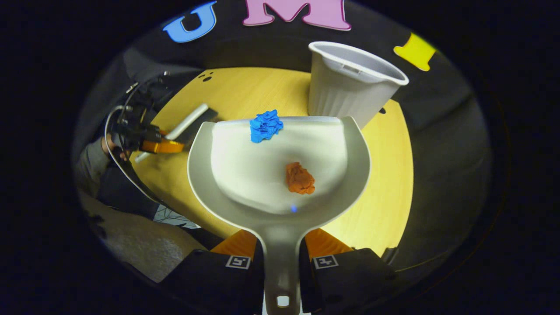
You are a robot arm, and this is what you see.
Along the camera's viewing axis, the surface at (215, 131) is 7.5 inches out.
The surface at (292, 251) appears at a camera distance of 3.4 inches.
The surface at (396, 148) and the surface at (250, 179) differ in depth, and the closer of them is the surface at (250, 179).
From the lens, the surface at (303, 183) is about 6.2 inches away.
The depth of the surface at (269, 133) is 7.1 inches.
